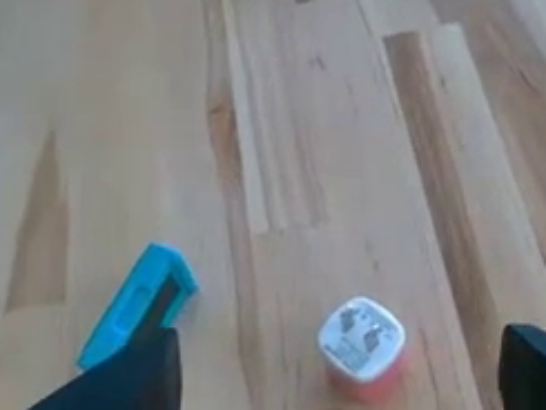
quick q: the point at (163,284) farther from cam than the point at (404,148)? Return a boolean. False
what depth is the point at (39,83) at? Somewhere near 438 mm.
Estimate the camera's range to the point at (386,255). I'd say 341 mm.
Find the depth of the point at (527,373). I'd estimate 94 mm.
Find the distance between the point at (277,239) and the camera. Roughly 355 mm.
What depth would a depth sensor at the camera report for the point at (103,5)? That's 466 mm.
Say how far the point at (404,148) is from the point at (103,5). About 222 mm.
